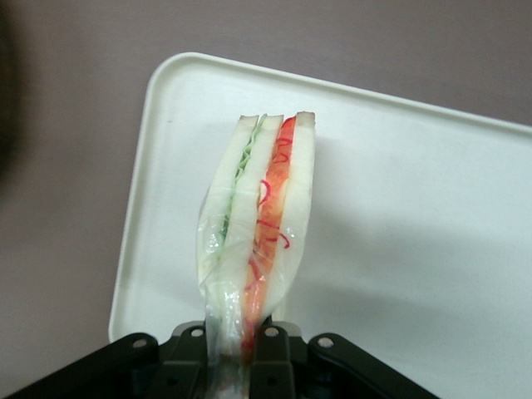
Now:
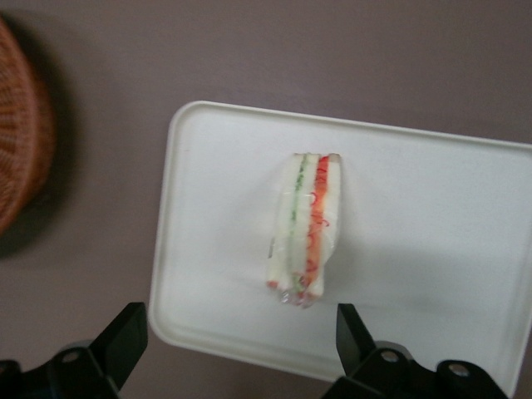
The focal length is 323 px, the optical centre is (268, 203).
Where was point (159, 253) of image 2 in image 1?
[125, 253]
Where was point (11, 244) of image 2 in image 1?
out of view
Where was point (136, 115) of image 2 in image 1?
[105, 67]
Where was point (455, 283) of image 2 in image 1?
[518, 335]
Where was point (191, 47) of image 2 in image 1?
out of view
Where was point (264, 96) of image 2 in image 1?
[282, 53]
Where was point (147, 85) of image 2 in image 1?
[122, 25]
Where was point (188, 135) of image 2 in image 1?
[173, 99]
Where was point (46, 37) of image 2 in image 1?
out of view
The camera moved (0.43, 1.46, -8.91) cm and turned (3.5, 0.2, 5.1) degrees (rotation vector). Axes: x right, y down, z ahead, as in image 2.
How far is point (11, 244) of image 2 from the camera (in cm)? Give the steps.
In image 1: out of view, so can't triangulate
Estimated depth ~ 38.8 cm
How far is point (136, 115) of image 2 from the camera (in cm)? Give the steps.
In image 1: (105, 67)
Lens distortion: small
Corrected for the turn = (105, 67) rotated by (-3.5, -0.2, -5.1) degrees = (97, 104)
Disparity in x = 97 - 136 = -39 px
Pixels from centre = 97 - 268 = -171 px
Depth = (focal length * move right - pixels from centre * move ahead) / disparity = (323 * 0.43 - (-171) * (-8.91)) / (-39) = (138.89 - 1523.61) / (-39) = -1384.72 / (-39) = 35.5 cm
